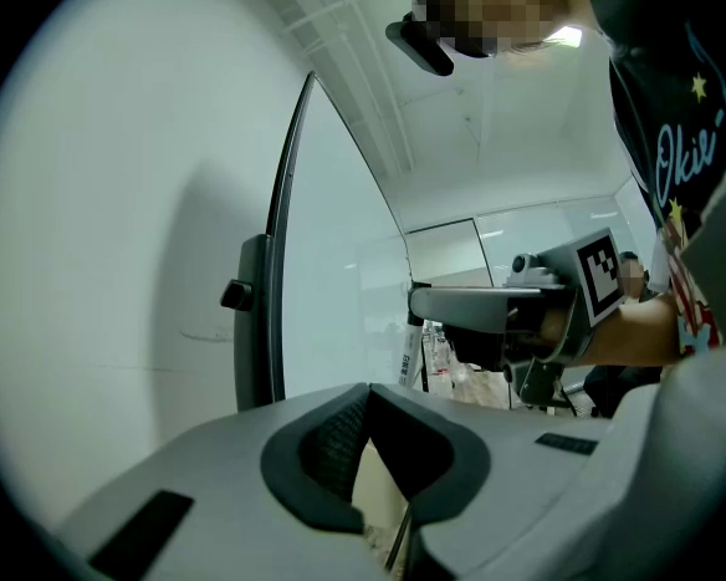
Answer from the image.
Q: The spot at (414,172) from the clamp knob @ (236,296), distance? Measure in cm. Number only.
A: 294.7
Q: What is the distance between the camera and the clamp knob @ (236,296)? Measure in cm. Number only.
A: 12.6
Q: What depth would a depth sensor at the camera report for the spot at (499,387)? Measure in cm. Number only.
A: 195.9
